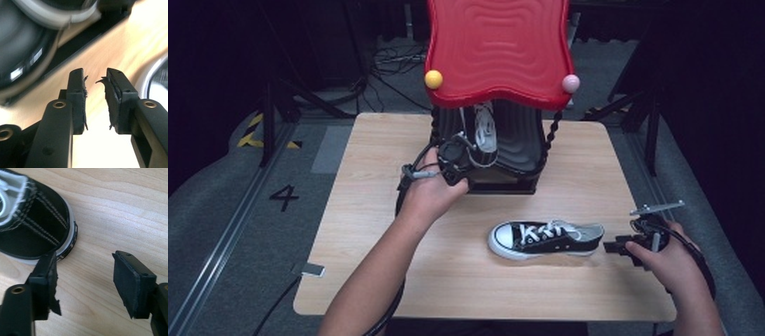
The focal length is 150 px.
Input: The black shoe located at (12,220) is how far from the camera?
Output: 2.8 inches.
Input: Compute the depth of pixel (134,263) in camera coordinates.
Output: 3.3 inches.
Input: Is it the case that pixel (53,194) is closer to the camera than pixel (147,211)?
Output: Yes.
Input: What is the distance between the camera and pixel (60,219)?
Output: 4.0 inches.
